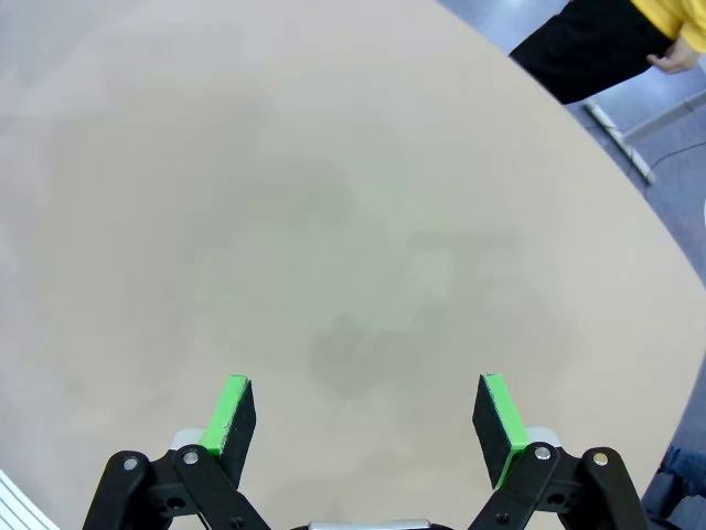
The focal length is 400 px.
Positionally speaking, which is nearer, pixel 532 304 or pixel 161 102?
pixel 161 102

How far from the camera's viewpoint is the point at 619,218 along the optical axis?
1.130 ft

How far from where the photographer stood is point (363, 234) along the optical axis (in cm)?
29.3

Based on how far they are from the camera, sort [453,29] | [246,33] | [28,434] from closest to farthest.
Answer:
[28,434] → [246,33] → [453,29]

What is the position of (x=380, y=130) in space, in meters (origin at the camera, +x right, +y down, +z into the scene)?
(0.021, -0.112, 0.305)

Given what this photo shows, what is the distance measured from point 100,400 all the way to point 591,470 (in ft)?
0.985

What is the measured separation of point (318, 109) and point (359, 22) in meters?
0.106

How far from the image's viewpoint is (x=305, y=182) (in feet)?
0.950

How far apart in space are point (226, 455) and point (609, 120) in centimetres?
185.8

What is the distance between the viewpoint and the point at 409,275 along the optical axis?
0.296 meters

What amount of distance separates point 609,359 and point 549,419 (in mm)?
88

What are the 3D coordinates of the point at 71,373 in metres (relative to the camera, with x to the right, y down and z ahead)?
(-0.213, 0.077, 0.241)

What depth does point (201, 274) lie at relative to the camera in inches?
10.58

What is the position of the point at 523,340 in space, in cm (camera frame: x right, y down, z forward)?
(14.0, 5.7, 30.7)

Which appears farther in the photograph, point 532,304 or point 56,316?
point 532,304

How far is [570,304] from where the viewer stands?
320mm

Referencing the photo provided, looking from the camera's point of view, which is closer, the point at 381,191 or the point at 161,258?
the point at 161,258

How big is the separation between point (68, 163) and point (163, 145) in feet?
0.285

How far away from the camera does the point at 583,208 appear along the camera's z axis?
0.335 m

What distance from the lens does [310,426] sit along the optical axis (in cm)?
27.0

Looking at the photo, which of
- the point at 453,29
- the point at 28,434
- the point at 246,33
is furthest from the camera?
the point at 453,29

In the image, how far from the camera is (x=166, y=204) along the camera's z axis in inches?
10.60

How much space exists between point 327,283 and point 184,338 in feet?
0.359
